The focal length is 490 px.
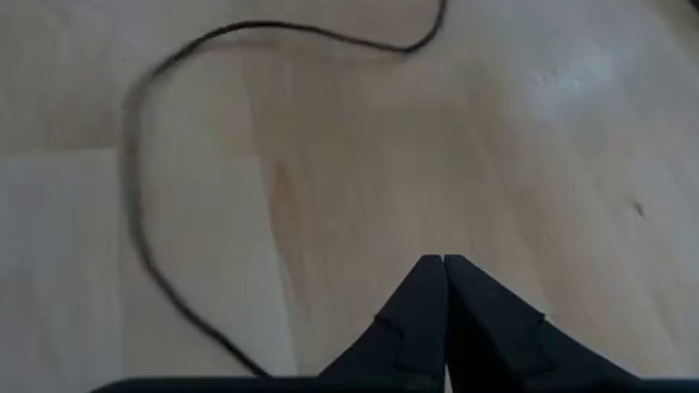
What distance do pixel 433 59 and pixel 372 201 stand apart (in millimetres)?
76

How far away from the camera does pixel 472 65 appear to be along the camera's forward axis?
0.686 feet

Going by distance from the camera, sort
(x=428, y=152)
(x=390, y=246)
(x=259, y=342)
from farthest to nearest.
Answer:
(x=428, y=152)
(x=390, y=246)
(x=259, y=342)

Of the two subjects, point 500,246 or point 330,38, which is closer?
point 500,246

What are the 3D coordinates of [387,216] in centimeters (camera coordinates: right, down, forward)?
(1.4, 0.7, 16.8)

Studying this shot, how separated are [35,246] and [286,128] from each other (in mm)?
82

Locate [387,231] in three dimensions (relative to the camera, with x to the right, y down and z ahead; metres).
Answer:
(0.013, 0.012, 0.165)

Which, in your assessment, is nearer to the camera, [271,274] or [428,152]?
[271,274]

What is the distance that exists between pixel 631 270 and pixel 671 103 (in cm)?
10.2

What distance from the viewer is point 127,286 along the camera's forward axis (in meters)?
0.143

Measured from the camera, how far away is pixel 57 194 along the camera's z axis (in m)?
0.151

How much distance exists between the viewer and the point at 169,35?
18.5cm

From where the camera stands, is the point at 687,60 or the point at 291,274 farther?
the point at 687,60

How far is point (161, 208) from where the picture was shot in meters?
0.155

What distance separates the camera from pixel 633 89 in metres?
0.224

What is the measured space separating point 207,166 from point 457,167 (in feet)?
0.291

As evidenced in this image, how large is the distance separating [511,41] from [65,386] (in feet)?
0.691

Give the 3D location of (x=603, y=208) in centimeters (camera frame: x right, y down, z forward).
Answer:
(10.2, 0.5, 18.7)

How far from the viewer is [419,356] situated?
0.061 metres

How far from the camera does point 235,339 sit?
14.1cm

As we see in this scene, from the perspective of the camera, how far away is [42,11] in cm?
18.0

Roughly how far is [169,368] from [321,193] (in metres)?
0.068

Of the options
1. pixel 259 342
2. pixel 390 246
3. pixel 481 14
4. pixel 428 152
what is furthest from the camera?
pixel 481 14
